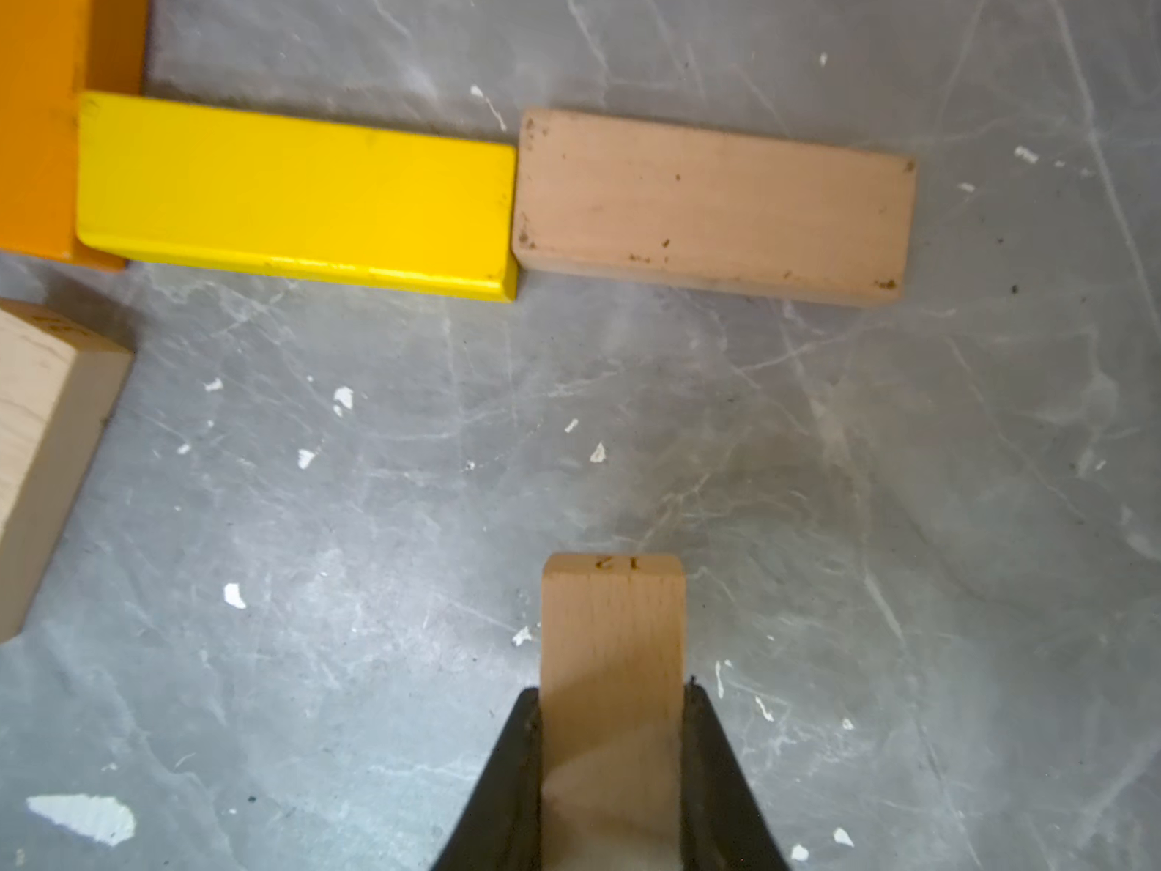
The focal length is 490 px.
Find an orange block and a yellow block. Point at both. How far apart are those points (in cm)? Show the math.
Orange block: at (33, 48), depth ≈ 10.4 cm
Yellow block: at (238, 191), depth ≈ 10.7 cm
Difference in the image plane ≈ 4.8 cm
Depth difference = 10.7 - 10.4 = 0.3 cm
Total distance = √(difference in the image plane² + depth difference²) = √(4.8² + 0.3²) = 4.8 cm
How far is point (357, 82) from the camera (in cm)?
12.1
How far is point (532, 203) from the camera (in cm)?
11.1
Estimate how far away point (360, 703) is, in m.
0.131
